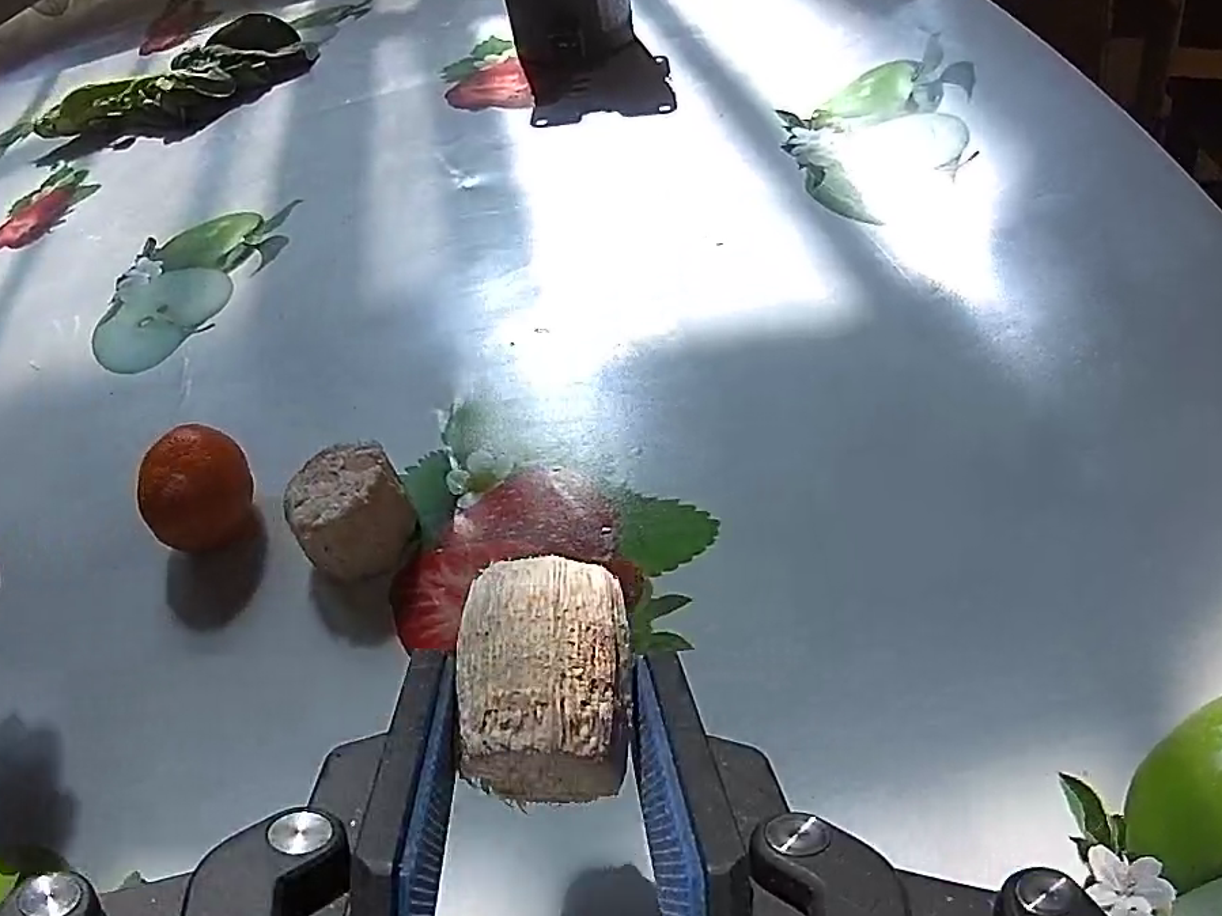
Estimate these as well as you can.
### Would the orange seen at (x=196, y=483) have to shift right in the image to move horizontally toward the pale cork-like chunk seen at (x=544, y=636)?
Yes.

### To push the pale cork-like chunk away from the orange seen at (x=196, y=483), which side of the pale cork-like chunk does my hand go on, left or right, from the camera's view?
Left.

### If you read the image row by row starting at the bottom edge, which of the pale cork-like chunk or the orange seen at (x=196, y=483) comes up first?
The pale cork-like chunk.

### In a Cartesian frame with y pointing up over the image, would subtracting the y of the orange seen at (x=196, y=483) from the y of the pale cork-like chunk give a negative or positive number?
Negative.

